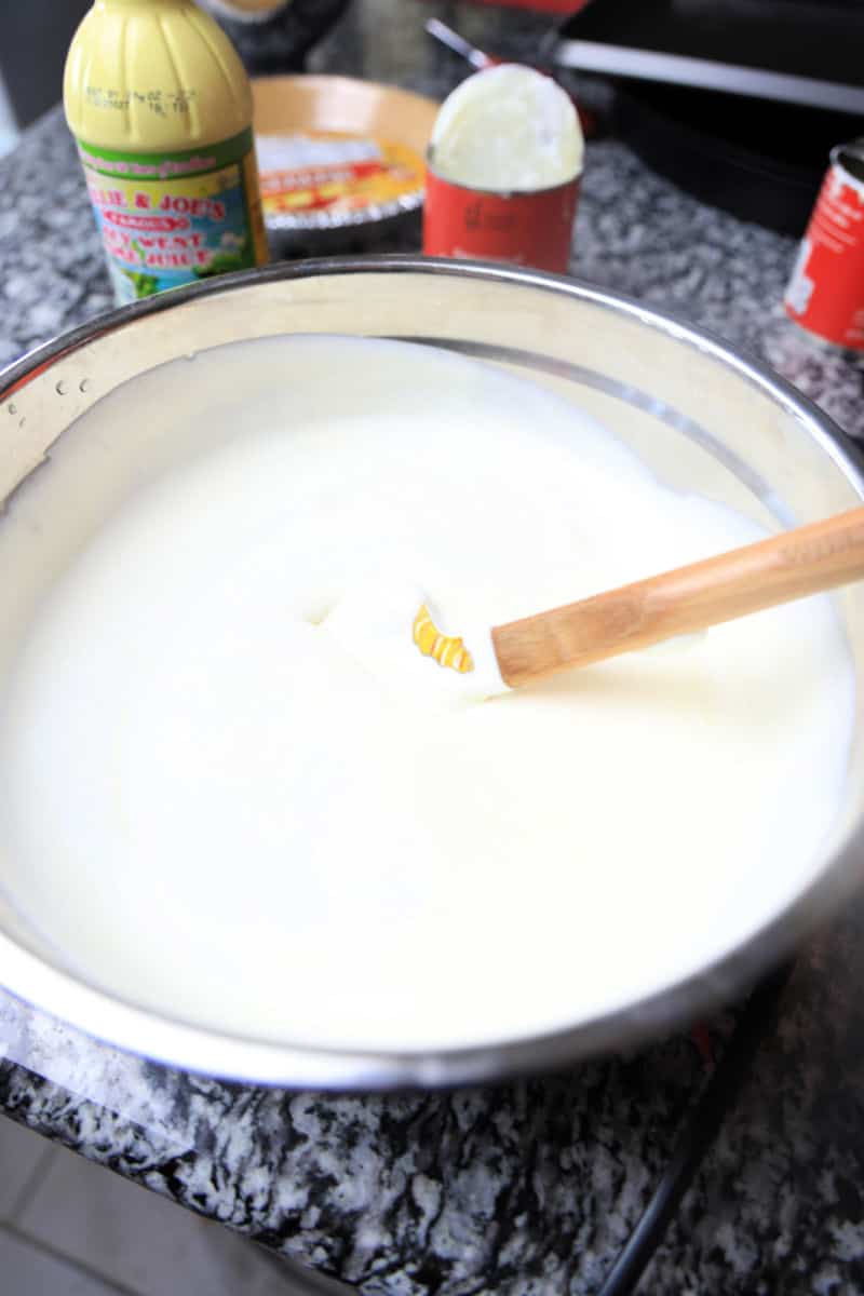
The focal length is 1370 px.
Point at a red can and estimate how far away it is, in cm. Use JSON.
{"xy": [500, 223], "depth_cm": 66.8}
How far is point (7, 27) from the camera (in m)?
0.956
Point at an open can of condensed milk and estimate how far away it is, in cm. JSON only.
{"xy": [504, 173], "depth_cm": 69.8}
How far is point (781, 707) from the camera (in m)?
0.547
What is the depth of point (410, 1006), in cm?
47.2
